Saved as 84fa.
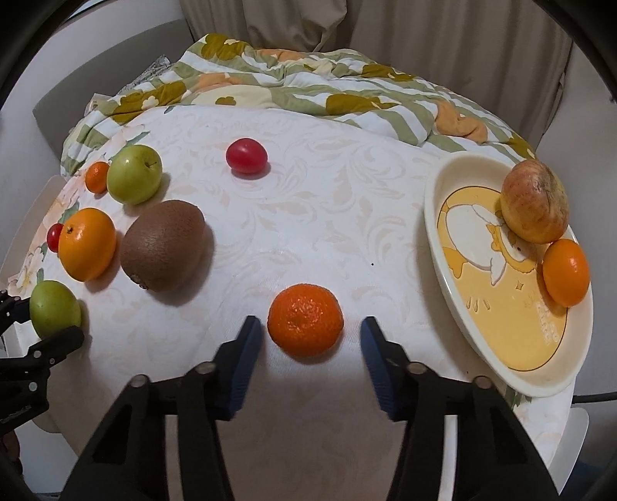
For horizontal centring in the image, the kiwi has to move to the right.
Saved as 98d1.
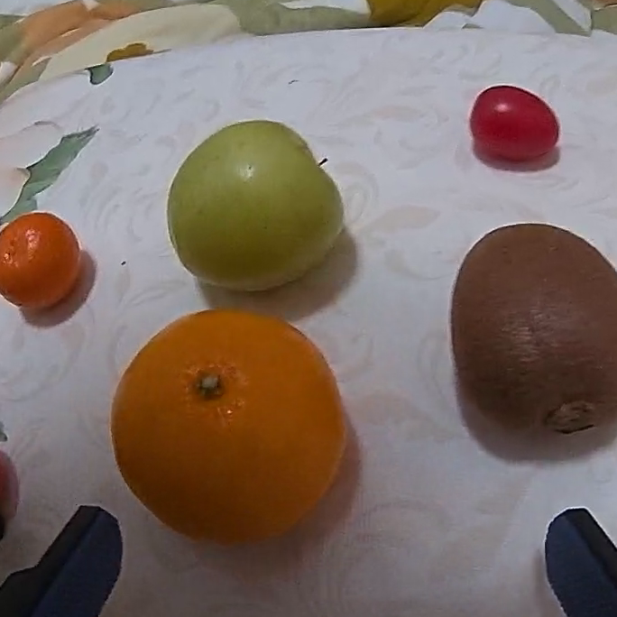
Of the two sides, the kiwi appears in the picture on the right.
